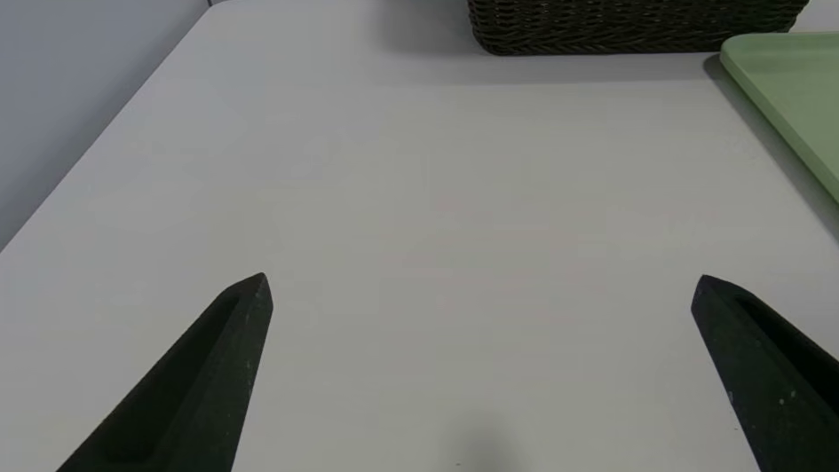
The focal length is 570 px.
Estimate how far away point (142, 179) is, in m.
0.33
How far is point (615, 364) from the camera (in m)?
0.22
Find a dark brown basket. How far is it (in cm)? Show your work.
Position in the image: (532, 18)
Endpoints: (470, 19), (794, 19)
Size in pixels = 794 - 470 = 324 px
Real size ≈ 23.6 cm
Depth = focal length × real size / size in pixels = 570 × 23.6 / 324 = 41.5 cm
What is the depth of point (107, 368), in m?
0.23
